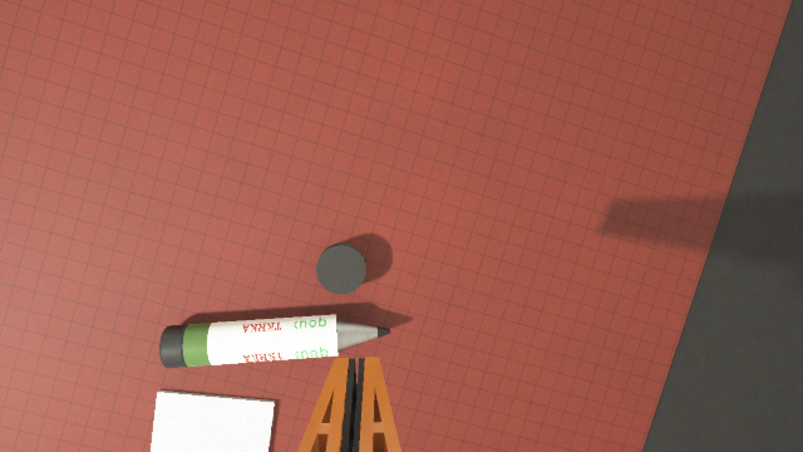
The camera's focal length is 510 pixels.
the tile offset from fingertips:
Left 3.0 in, down 3.6 in, forward 2.4 in
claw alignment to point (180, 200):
Left 3.4 in, up 0.2 in
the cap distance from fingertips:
3.6 in
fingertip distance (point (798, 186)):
10.2 in
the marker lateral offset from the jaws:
Left 1.8 in
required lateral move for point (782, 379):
Right
